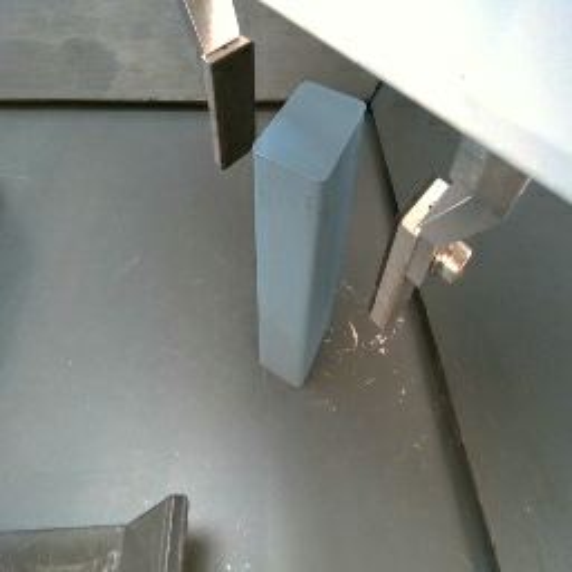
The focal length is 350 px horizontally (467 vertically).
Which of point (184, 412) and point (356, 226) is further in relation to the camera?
point (356, 226)

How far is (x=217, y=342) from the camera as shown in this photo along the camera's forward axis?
0.195 metres

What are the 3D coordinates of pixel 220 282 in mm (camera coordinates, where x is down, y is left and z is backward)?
(-3, 36, -215)

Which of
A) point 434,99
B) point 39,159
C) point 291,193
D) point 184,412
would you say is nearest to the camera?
point 434,99

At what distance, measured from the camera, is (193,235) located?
0.233 meters

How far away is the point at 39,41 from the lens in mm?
288

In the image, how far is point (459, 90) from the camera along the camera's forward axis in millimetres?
68

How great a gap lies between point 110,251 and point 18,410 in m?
0.085

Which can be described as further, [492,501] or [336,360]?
[336,360]

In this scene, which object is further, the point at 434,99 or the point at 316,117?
the point at 316,117

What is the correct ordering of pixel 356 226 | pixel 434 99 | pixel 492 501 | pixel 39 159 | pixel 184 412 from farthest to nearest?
pixel 39 159, pixel 356 226, pixel 184 412, pixel 492 501, pixel 434 99

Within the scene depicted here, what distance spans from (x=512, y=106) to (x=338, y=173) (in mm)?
57

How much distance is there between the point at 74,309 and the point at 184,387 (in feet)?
0.259

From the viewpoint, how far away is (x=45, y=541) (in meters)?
0.140

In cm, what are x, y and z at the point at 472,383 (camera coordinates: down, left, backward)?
(3.4, -9.2, -16.5)

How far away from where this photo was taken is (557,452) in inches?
5.29

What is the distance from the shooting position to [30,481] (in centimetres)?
15.7

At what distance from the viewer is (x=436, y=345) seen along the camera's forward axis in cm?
18.4

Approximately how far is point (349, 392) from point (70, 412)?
14.1cm

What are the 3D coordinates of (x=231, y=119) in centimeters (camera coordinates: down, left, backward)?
(-4.4, 1.7, -12.2)

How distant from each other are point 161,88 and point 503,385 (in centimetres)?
29.5

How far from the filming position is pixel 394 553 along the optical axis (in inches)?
5.79

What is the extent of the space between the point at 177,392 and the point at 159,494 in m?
0.038
